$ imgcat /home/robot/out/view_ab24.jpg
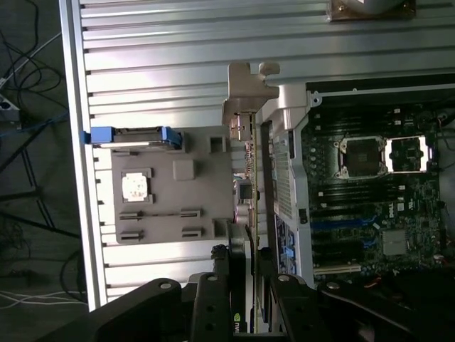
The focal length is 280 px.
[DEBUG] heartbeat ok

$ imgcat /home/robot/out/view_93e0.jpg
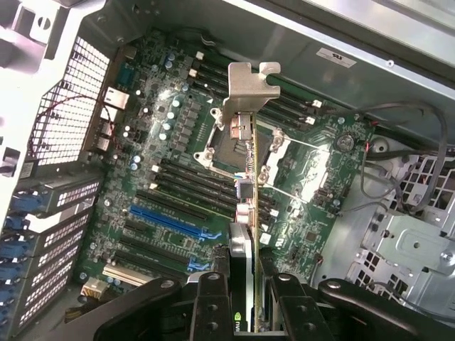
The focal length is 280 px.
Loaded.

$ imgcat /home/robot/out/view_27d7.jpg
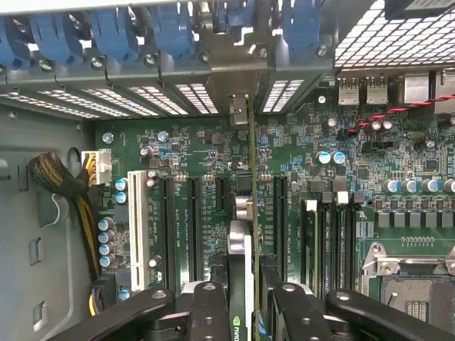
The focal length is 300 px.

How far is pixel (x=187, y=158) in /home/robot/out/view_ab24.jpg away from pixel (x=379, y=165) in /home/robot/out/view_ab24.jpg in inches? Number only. 13.7
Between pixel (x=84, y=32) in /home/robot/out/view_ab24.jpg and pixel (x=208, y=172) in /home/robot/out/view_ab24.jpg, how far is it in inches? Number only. 13.6
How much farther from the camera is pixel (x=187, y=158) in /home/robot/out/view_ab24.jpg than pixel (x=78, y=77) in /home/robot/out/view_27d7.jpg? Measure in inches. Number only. 15.8
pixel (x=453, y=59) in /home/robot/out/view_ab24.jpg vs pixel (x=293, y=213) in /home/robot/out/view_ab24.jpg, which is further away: pixel (x=453, y=59) in /home/robot/out/view_ab24.jpg
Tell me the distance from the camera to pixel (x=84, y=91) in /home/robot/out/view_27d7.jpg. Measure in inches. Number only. 5.2
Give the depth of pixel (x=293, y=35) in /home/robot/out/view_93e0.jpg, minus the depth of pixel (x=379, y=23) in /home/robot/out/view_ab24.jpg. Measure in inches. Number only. -11.9
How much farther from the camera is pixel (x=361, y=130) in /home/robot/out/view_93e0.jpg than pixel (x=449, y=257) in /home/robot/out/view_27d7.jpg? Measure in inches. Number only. 5.1
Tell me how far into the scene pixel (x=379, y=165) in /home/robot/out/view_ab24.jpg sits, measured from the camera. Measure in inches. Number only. 19.8
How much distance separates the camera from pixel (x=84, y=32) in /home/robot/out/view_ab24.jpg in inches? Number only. 20.2
